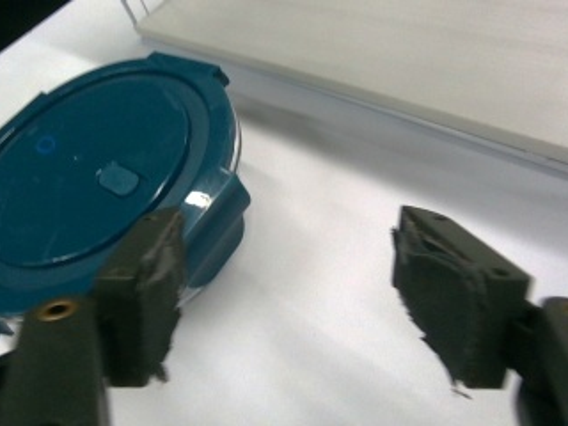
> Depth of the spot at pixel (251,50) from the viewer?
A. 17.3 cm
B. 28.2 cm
B
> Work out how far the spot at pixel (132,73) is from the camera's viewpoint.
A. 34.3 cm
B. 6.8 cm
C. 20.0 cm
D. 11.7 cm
C
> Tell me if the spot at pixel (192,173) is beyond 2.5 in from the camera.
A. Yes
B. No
A
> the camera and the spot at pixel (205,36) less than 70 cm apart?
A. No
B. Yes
B
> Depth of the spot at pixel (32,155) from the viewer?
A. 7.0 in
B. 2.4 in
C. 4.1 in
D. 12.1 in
A
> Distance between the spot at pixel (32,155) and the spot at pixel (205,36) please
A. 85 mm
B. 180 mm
B
